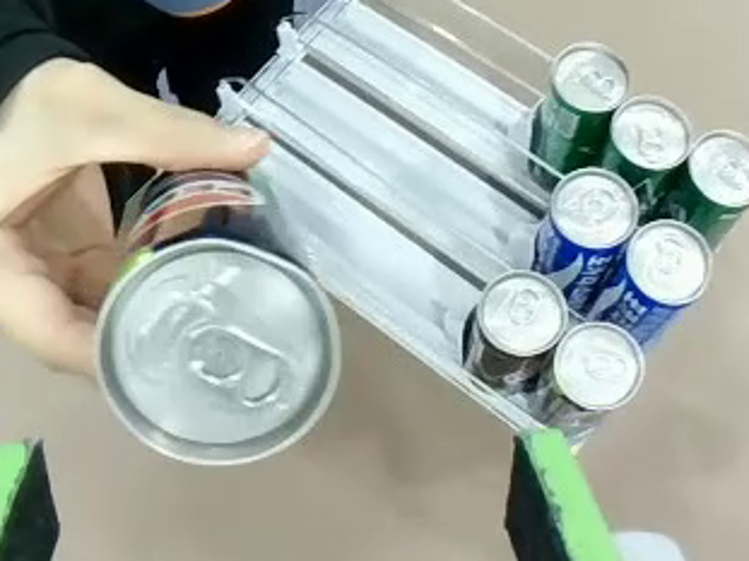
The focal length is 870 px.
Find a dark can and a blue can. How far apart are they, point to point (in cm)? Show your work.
Dark can: pixel (516, 321), depth ≈ 48.0 cm
Blue can: pixel (593, 213), depth ≈ 48.4 cm
Gap across the image ≈ 7.8 cm
Depth gap = 48.4 − 48.0 = 0.4 cm
Total distance = √(gap across the image² + depth gap²) = √(7.8² + 0.4²) = 7.8 cm
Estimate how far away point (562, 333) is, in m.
0.471
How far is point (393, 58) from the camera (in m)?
0.703
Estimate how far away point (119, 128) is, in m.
0.261
